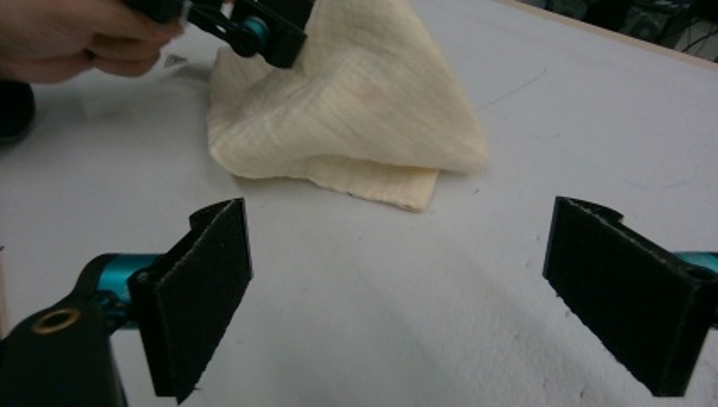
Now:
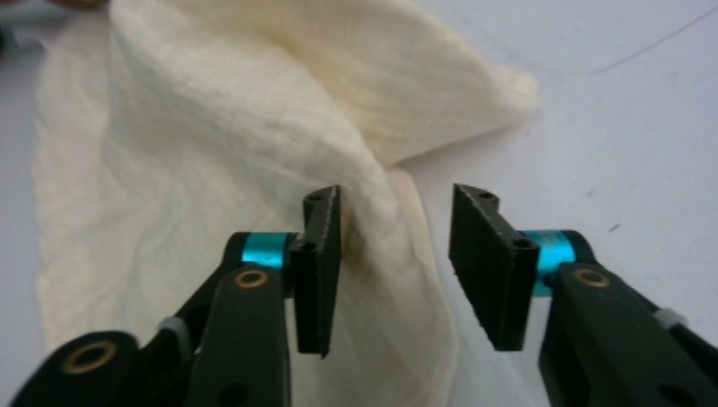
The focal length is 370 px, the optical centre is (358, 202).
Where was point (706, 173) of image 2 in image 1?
[521, 163]
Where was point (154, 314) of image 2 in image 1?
hidden
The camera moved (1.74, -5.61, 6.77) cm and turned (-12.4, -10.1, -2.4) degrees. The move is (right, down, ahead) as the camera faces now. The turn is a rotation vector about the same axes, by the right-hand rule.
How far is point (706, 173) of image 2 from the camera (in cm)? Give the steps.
Same point in image 1: (521, 163)
Lens distortion: small
Without the rotation = (521, 163) rotated by (12.4, 10.1, 2.4) degrees = (621, 79)
Parallax in y = 79 - 173 = -94 px
Pixels from centre = 79 - 202 = -123 px
Depth = (focal length · move down - pixels from centre · move ahead) / parallax = (370 · (-5.61) - (-123) · 6.77) / (-94) = (-2075.7 - (-832.71)) / (-94) = -1242.99 / (-94) = 13.2 cm
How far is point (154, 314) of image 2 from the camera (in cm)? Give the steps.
Same point in image 1: hidden, so can't triangulate
Estimated depth ≈ 11.1 cm
